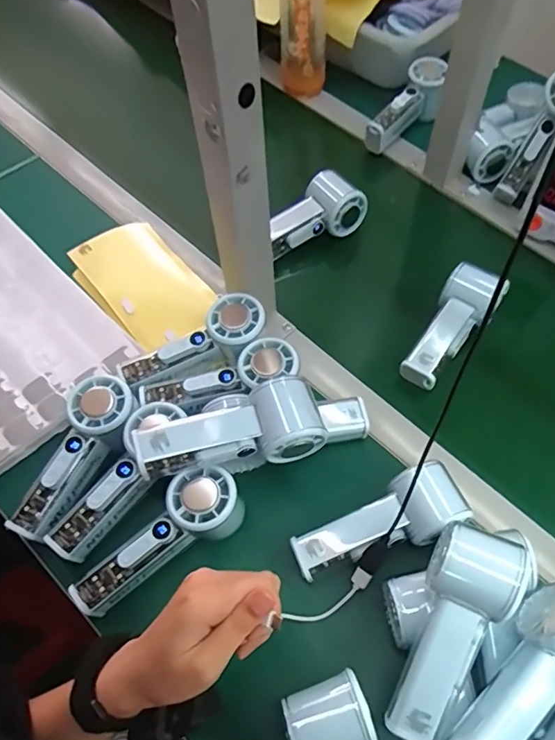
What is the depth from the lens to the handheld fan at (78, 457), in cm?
44.2
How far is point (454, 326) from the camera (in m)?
0.519
